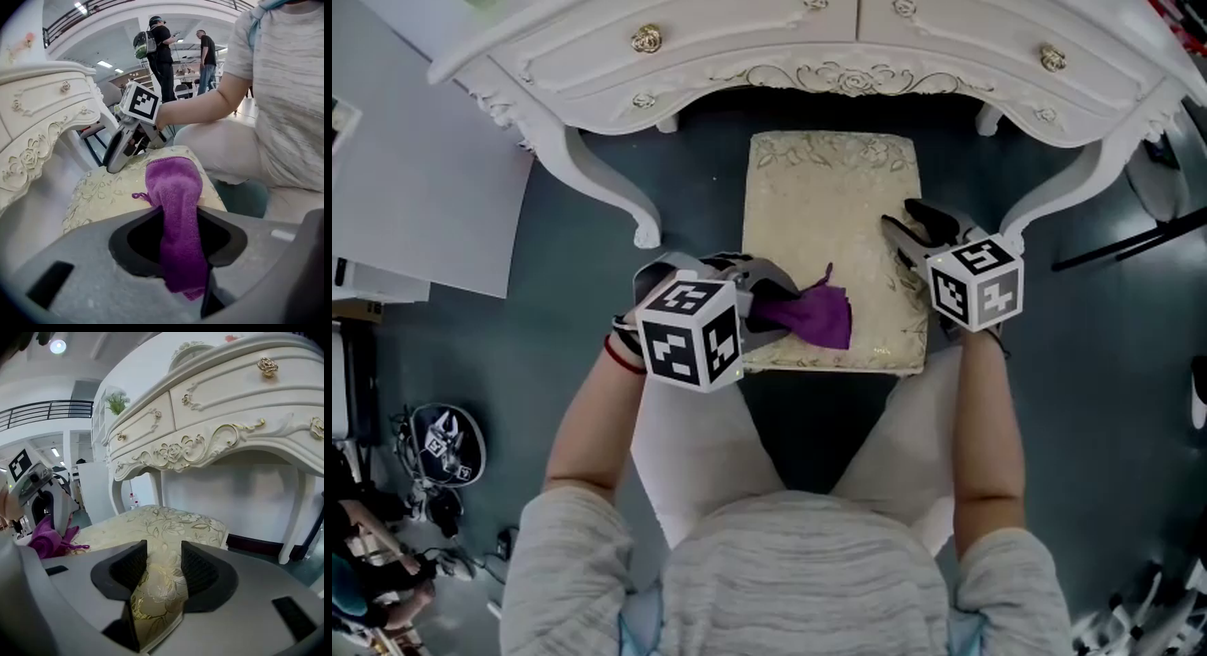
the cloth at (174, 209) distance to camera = 9.4 cm.
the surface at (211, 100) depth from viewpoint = 21.1 cm.
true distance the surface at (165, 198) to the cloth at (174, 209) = 1.5 cm.
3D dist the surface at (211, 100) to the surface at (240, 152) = 17.4 cm.
